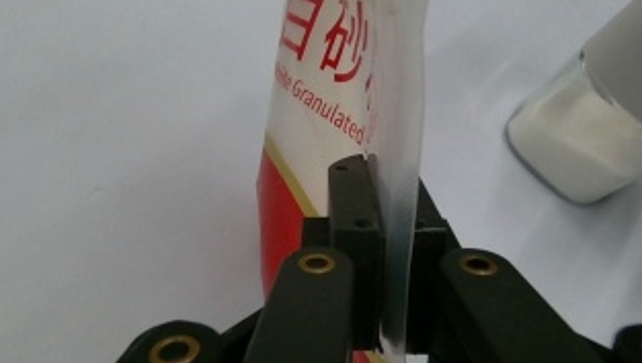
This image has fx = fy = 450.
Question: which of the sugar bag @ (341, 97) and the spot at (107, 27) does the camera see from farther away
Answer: the spot at (107, 27)

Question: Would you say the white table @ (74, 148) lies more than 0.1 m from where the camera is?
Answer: yep

